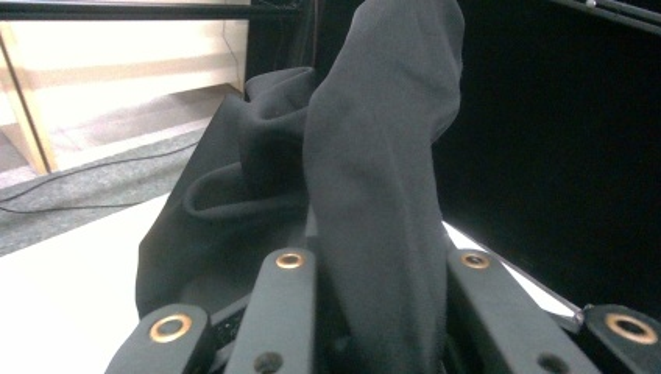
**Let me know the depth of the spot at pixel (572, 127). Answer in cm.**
roughly 50.0 centimeters

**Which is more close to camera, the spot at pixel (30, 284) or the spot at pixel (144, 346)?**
the spot at pixel (144, 346)

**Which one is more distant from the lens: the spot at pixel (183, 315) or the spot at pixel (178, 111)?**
the spot at pixel (178, 111)

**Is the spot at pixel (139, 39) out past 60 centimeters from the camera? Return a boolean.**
true

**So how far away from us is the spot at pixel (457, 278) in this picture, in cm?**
roughly 7.1 centimeters

